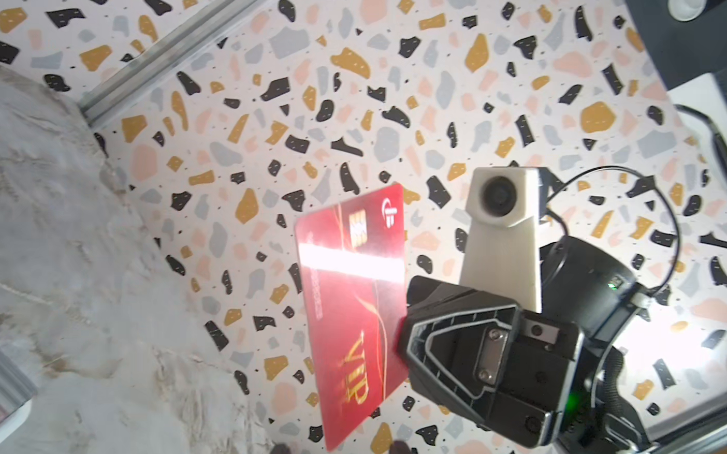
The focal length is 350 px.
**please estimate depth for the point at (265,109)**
Close to 63.5 cm.

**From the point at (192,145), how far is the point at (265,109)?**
14.6 cm

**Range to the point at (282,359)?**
63.3 cm from the camera.

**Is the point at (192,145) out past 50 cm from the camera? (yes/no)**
yes

